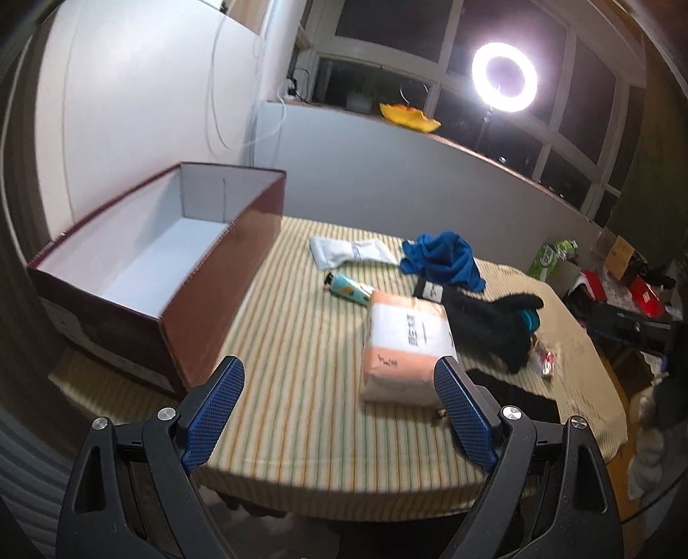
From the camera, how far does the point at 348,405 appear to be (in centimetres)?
20.9

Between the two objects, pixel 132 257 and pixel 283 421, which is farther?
pixel 132 257

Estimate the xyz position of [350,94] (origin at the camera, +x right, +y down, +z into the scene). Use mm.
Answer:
(55, -959, 1080)

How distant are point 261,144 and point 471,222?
28.53 inches

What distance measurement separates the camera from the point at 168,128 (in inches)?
11.57

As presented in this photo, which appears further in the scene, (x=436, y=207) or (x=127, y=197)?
(x=436, y=207)

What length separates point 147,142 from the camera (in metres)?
0.258

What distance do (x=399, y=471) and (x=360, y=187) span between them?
744 millimetres

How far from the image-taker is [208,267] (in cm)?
17.2

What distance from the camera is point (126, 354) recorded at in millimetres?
144

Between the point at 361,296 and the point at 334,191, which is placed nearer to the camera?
the point at 361,296

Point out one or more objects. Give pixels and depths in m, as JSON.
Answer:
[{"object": "blue cloth", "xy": [443, 258], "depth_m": 0.374}, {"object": "maroon box", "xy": [207, 310], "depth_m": 0.182}, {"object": "striped tablecloth", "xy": [301, 387], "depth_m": 0.215}, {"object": "peach packet", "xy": [404, 344], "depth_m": 0.213}, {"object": "table", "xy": [301, 336], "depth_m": 0.260}]

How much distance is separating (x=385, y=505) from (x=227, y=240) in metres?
0.254

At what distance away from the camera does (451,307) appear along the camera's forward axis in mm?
296

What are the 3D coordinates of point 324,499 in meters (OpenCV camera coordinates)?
(-0.012, 0.165, 0.154)

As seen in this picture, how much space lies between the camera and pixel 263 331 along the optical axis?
0.255 m

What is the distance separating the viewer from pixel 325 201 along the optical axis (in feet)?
2.607

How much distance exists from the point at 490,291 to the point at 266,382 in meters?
0.386
